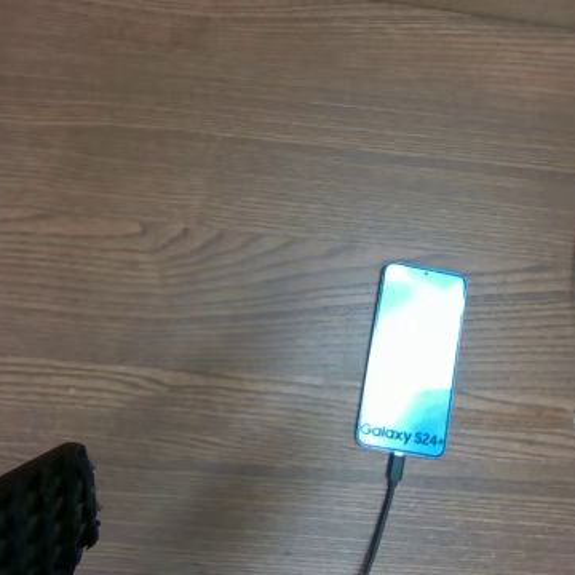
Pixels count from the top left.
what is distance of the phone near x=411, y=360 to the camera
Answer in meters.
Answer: 0.442 meters.
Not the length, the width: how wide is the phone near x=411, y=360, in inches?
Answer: 3.0 inches.
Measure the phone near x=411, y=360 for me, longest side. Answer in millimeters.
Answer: 157 millimeters.
